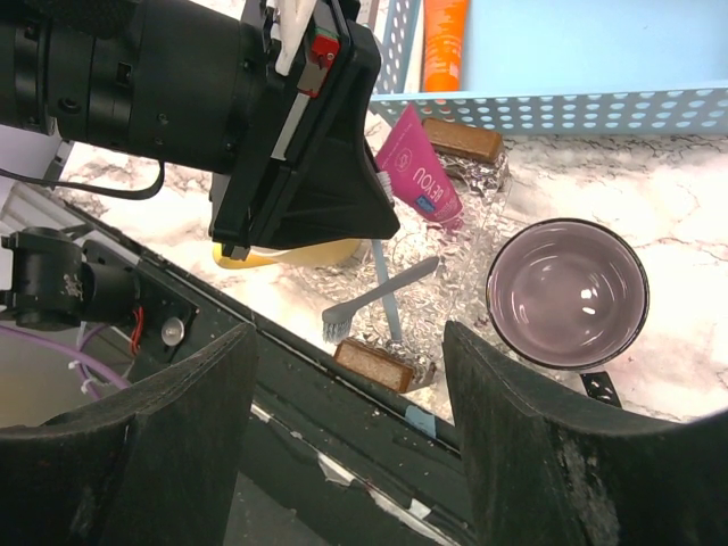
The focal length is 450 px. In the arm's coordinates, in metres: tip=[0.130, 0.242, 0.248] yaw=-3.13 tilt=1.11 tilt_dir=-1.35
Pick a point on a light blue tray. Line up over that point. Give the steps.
Light blue tray: pixel (567, 67)
Going straight down, the gripper lands at: (473, 353)
Offset right in the image ≈ 0.093 m
Offset up in the image ≈ 0.229 m
Image right, in the arm's axes = (cos(yaw), sin(yaw)) = (cos(-3.13), sin(-3.13)) = (-1.000, -0.012)
Image up, in the arm's axes = (-sin(yaw), cos(yaw)) = (0.012, -1.000)
Move = offset right × image right + offset up × image up = 0.093 × (-1.000, -0.012) + 0.229 × (0.012, -1.000) = (-0.090, -0.230) m
Goal = tip + move = (0.130, 0.242) + (-0.090, -0.230) = (0.040, 0.012) m
Distance to move = √((-0.090)² + (-0.230)²) = 0.247 m
Lined up before moving (within 0.02 m)? 0.247 ≥ 0.02, so no
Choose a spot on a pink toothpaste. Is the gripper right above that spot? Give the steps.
Pink toothpaste: pixel (407, 158)
Going straight down, the gripper lands at: (473, 353)
Offset right in the image ≈ -0.006 m
Offset up in the image ≈ 0.106 m
Image right, in the arm's axes = (cos(yaw), sin(yaw)) = (cos(-3.13), sin(-3.13)) = (-1.000, -0.012)
Image up, in the arm's axes = (-sin(yaw), cos(yaw)) = (0.012, -1.000)
Move = offset right × image right + offset up × image up = -0.006 × (-1.000, -0.012) + 0.106 × (0.012, -1.000) = (0.007, -0.106) m
Goal = tip + move = (0.130, 0.242) + (0.007, -0.106) = (0.137, 0.136) m
Distance to move = √(0.007² + (-0.106)²) = 0.106 m
Lined up (within 0.02 m)? 0.106 ≥ 0.02, so no
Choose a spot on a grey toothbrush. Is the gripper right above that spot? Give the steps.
Grey toothbrush: pixel (407, 278)
Going straight down, the gripper lands at: (473, 353)
Offset right in the image ≈ -0.026 m
Offset up in the image ≈ 0.049 m
Image right, in the arm's axes = (cos(yaw), sin(yaw)) = (cos(-3.13), sin(-3.13)) = (-1.000, -0.012)
Image up, in the arm's axes = (-sin(yaw), cos(yaw)) = (0.012, -1.000)
Move = offset right × image right + offset up × image up = -0.026 × (-1.000, -0.012) + 0.049 × (0.012, -1.000) = (0.027, -0.049) m
Goal = tip + move = (0.130, 0.242) + (0.027, -0.049) = (0.157, 0.193) m
Distance to move = √(0.027² + (-0.049)²) = 0.056 m
Lined up (within 0.02 m)? 0.056 ≥ 0.02, so no
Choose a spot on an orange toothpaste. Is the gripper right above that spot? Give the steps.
Orange toothpaste: pixel (440, 31)
Going straight down, the gripper lands at: (473, 353)
Offset right in the image ≈ -0.005 m
Offset up in the image ≈ 0.275 m
Image right, in the arm's axes = (cos(yaw), sin(yaw)) = (cos(-3.13), sin(-3.13)) = (-1.000, -0.012)
Image up, in the arm's axes = (-sin(yaw), cos(yaw)) = (0.012, -1.000)
Move = offset right × image right + offset up × image up = -0.005 × (-1.000, -0.012) + 0.275 × (0.012, -1.000) = (0.008, -0.275) m
Goal = tip + move = (0.130, 0.242) + (0.008, -0.275) = (0.138, -0.033) m
Distance to move = √(0.008² + (-0.275)²) = 0.275 m
Lined up (within 0.02 m)? 0.275 ≥ 0.02, so no
